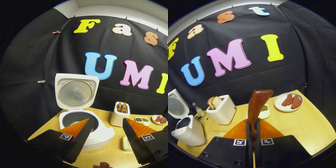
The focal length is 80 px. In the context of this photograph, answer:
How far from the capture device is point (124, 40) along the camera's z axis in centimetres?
57.4

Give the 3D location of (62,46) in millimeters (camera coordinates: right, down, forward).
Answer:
(-288, -488, 769)

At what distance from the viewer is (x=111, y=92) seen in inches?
28.03

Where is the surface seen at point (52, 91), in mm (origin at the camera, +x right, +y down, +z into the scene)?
(-397, 102, 883)

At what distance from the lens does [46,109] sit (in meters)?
0.852

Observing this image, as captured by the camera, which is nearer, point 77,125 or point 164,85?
point 77,125

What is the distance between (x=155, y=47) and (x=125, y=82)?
0.646 metres

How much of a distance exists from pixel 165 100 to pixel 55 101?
1.472 meters

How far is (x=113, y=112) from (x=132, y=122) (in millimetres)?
422

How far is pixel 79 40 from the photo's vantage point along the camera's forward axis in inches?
27.96

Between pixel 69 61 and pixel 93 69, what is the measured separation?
28.3 cm

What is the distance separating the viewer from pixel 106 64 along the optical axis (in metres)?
0.679

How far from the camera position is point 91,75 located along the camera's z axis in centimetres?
74.1

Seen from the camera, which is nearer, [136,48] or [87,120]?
[87,120]

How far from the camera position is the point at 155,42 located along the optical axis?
16.85 inches

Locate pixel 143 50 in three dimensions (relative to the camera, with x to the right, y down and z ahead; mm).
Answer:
(588, -425, 526)

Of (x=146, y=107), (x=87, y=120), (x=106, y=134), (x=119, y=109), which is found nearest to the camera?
(x=87, y=120)

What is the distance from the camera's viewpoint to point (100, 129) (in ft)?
0.971

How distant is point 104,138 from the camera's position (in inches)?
8.46

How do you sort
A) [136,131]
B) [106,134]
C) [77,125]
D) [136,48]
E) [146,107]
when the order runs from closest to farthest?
[136,131], [77,125], [106,134], [136,48], [146,107]

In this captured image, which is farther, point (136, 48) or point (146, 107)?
point (146, 107)

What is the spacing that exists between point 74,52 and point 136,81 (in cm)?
75.6
